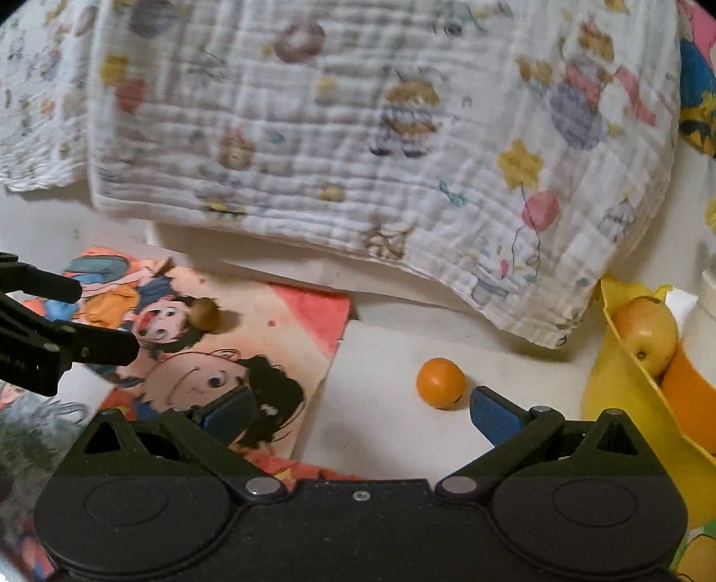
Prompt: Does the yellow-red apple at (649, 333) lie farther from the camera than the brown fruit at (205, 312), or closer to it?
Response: closer

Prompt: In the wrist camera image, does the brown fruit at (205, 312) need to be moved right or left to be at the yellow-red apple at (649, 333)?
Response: right

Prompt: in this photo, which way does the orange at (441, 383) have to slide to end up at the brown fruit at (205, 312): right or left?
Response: left

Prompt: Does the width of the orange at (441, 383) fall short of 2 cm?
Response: no

